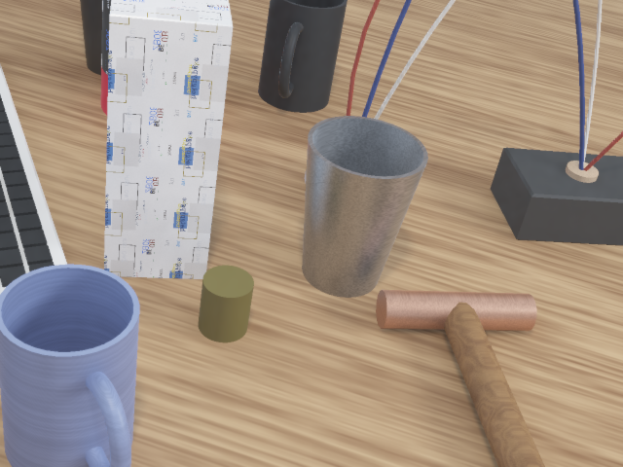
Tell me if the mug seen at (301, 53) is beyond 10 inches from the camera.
yes
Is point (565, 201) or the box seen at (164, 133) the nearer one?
The box seen at (164, 133) is closer to the camera.
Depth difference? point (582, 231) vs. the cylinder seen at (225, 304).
My estimate is 6.9 inches.
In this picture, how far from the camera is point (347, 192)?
Depth: 22.2 inches.
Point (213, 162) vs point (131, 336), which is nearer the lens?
Point (131, 336) is closer to the camera.
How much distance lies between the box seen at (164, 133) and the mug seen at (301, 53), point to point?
I get 11.8 inches.
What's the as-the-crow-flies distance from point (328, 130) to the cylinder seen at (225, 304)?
Close to 5.8 inches.
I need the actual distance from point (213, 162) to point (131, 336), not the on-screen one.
Estimated: 6.5 inches.
